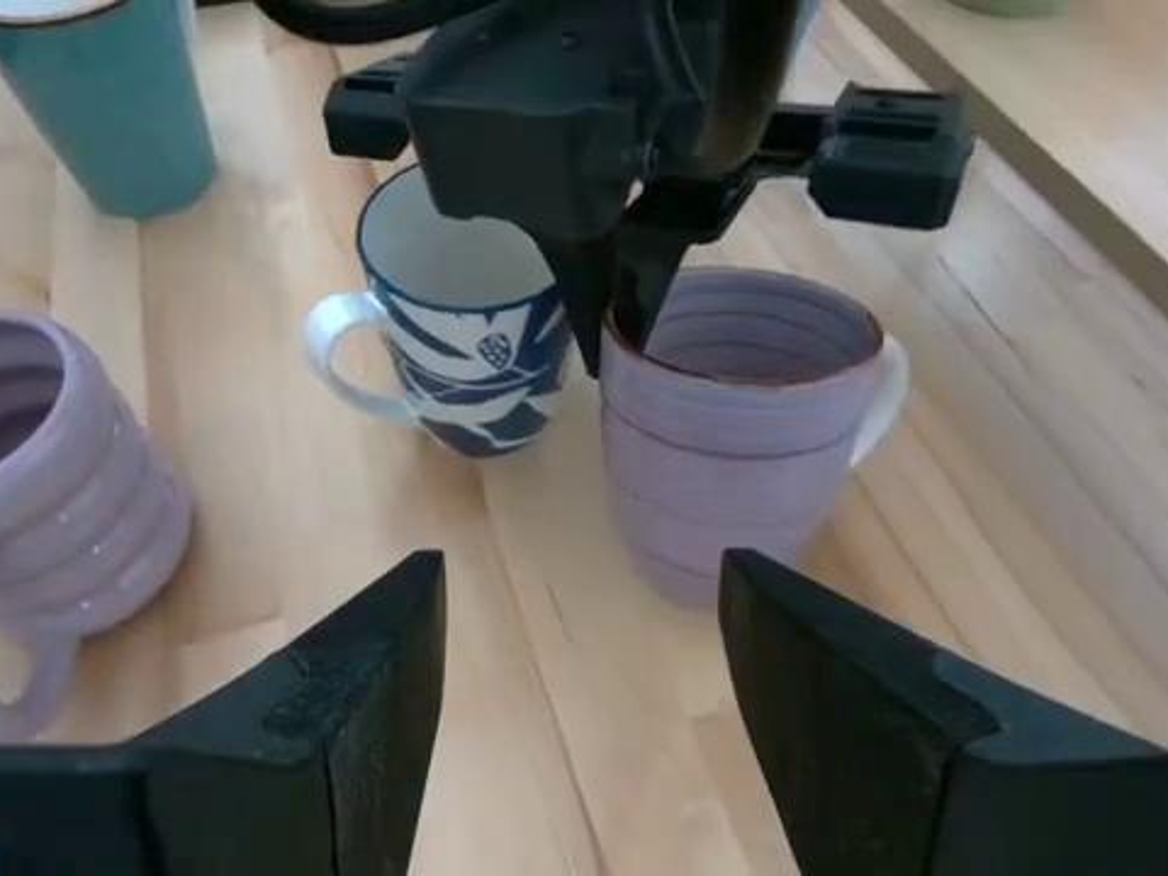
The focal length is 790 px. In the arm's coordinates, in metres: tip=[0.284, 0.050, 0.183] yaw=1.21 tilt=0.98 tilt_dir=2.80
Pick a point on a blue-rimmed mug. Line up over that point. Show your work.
Blue-rimmed mug: at (456, 266)
Spot straight below the gripper: (562, 829)
Gap right in the image ≈ -0.037 m
Gap up in the image ≈ 0.177 m
Image right, in the arm's axes = (cos(yaw), sin(yaw)) = (cos(1.21), sin(1.21)) = (0.353, 0.936)
Image up, in the arm's axes = (-sin(yaw), cos(yaw)) = (-0.936, 0.353)
Move = gap right × image right + gap up × image up = -0.037 × (0.353, 0.936) + 0.177 × (-0.936, 0.353) = (-0.179, 0.028) m
Target = tip + move = (0.284, 0.050) + (-0.179, 0.028) = (0.105, 0.078) m
Distance to move = √((-0.179)² + 0.028²) = 0.181 m
Lined up before moving (within 0.02 m)? 0.181 ≥ 0.02, so no
